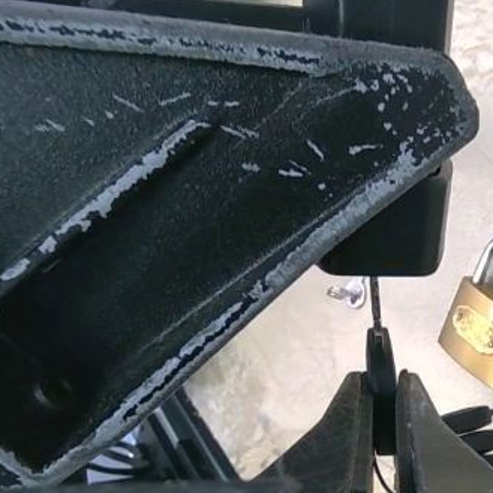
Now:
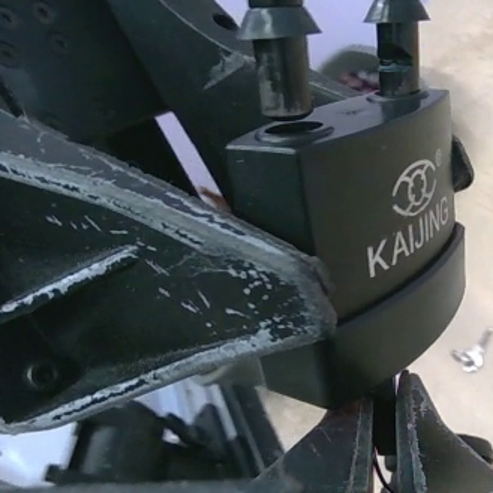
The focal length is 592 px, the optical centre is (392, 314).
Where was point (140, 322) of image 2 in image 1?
moved
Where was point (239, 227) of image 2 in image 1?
moved
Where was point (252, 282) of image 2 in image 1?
moved
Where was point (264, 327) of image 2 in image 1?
moved
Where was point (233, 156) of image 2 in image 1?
moved
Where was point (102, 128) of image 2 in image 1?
out of view
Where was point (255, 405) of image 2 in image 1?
[184, 404]
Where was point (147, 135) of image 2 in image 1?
out of view
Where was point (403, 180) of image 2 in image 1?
out of view
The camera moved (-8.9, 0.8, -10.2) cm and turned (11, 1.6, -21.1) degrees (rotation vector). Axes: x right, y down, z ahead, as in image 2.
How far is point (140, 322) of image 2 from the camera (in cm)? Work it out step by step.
Same point in image 1: it moved, so can't triangulate
Depth by eye ≈ 10.7 cm
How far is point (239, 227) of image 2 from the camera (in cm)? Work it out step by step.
Same point in image 1: it moved, so can't triangulate
Depth by eye ≈ 9.1 cm
